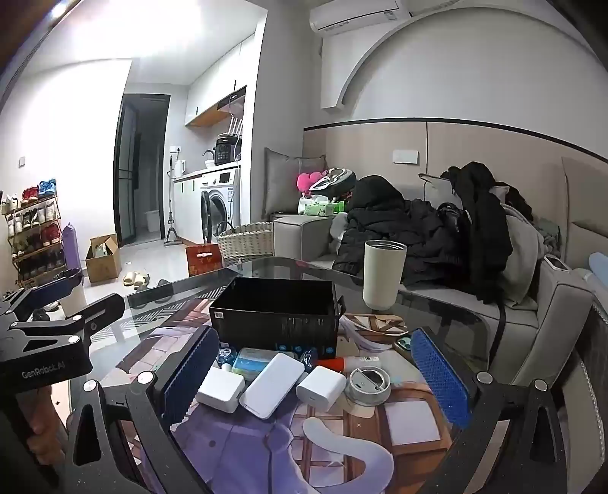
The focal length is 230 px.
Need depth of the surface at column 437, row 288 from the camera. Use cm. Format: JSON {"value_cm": 75.3}
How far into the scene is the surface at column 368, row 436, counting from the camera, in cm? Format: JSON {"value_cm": 18.5}
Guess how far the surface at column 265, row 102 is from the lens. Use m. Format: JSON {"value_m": 1.384}
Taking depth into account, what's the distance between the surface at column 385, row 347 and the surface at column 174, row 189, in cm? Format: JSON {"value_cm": 320.9}
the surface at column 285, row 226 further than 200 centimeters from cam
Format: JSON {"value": false}
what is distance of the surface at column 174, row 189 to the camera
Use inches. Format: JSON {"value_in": 102.0}
